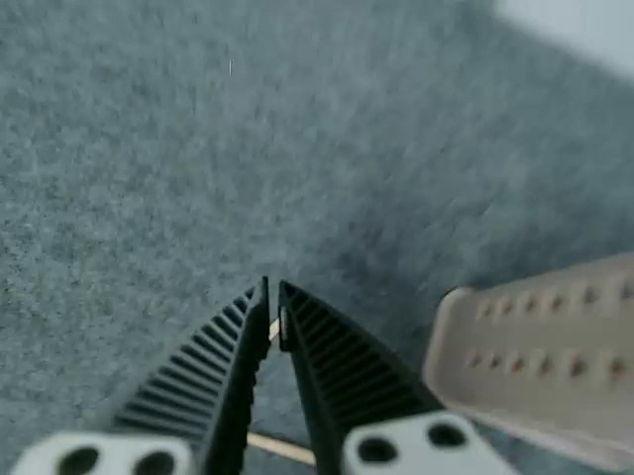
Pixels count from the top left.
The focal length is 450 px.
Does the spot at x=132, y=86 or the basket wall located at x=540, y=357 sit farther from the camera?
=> spot at x=132, y=86
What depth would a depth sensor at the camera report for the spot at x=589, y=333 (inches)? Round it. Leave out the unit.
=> 6
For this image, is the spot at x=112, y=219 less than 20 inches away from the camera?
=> yes
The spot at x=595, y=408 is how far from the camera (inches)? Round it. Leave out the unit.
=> 6
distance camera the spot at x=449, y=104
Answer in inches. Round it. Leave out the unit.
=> 13
